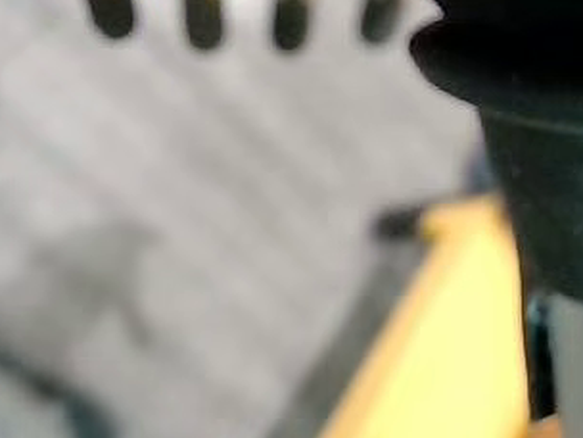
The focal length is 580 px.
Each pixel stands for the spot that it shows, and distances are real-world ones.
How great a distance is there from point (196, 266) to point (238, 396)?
0.508 ft

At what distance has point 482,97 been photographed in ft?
0.310

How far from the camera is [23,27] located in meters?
0.581

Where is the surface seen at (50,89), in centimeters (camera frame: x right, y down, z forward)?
(-25.9, -13.9, 59.2)

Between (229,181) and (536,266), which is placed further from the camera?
(229,181)

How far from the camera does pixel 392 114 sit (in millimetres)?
864

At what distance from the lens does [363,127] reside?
83.0 cm

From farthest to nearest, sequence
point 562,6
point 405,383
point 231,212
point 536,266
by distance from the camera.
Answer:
point 231,212
point 405,383
point 536,266
point 562,6

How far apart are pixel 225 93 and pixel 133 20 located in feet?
1.866

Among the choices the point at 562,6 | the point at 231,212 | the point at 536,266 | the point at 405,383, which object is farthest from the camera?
the point at 231,212

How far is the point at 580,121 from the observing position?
0.097 meters

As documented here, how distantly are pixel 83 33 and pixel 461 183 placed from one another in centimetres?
59.7

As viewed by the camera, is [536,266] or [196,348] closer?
[536,266]

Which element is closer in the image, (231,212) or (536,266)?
(536,266)

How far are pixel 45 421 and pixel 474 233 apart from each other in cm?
46.8

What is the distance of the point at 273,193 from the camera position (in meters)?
0.737

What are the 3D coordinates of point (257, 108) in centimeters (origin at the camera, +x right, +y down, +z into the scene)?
(-4.3, -14.2, 73.8)

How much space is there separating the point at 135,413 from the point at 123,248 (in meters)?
0.171

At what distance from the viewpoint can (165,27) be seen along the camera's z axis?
0.675 meters

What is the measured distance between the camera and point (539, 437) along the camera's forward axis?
0.591 m

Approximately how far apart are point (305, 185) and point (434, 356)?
279 mm

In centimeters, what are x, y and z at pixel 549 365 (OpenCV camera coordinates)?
(5.9, 3.3, 14.9)

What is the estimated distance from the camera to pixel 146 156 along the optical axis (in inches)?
25.48
